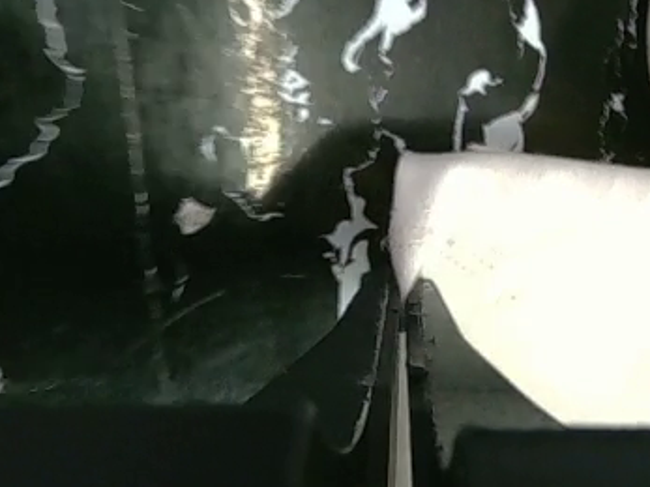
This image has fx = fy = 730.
The depth of point [87, 88] is 11.7cm.
Point [553, 450] lies at roughly 3.3cm from the camera.
The depth at point [403, 130] is 15.4cm.
Depth-wise, of point [111, 165] and point [274, 276], the nearer is point [111, 165].
